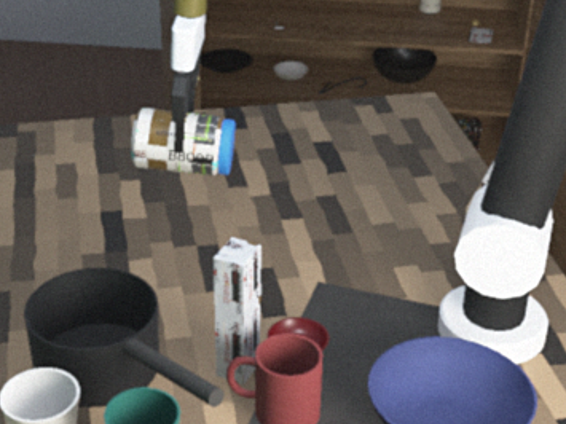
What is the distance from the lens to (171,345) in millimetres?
1452

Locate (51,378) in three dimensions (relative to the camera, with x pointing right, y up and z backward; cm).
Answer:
(-27.4, -19.8, -127.6)

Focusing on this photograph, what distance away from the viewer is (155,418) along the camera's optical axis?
4.019 ft

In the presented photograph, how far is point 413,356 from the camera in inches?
54.69

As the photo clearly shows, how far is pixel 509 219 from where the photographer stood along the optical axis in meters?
1.345

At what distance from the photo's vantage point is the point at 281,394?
4.209ft

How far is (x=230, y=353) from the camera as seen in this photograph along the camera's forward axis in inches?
53.96

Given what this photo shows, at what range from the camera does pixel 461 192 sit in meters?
1.798

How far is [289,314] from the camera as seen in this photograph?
1514 millimetres

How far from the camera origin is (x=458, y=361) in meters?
1.393

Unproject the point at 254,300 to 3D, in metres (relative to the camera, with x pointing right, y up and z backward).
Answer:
(-0.036, -0.110, -1.351)
